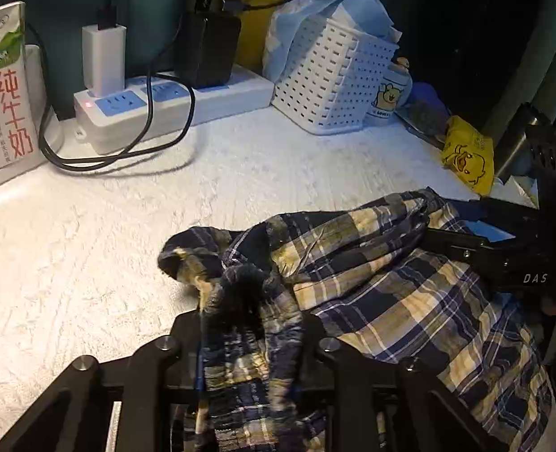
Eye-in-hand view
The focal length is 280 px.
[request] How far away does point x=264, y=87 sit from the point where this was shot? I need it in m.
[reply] 0.248
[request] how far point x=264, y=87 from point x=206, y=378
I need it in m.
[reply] 0.254
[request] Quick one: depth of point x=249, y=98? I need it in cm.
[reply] 24.0
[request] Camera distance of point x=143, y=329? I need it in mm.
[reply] 103
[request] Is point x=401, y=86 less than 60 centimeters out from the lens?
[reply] Yes
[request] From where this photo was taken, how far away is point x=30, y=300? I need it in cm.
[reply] 8.6
